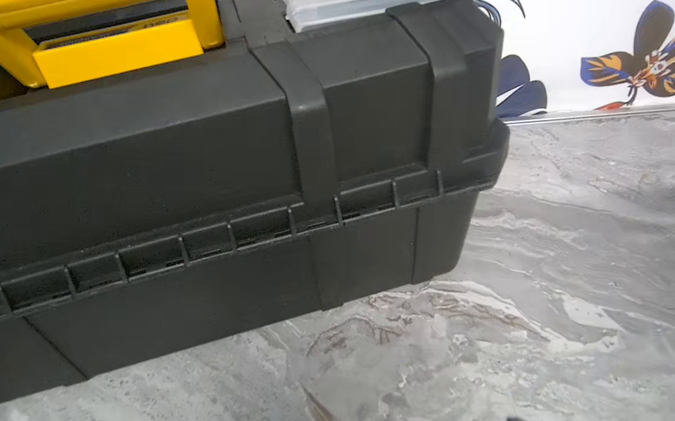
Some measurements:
the surface at column 159, row 129 distance from lens: 172 mm
estimated depth of the surface at column 408, row 326: 283 mm
nearer to lens (the surface at column 558, row 272 / the surface at column 154, row 15): the surface at column 154, row 15
depth at the surface at column 421, row 199: 222 mm
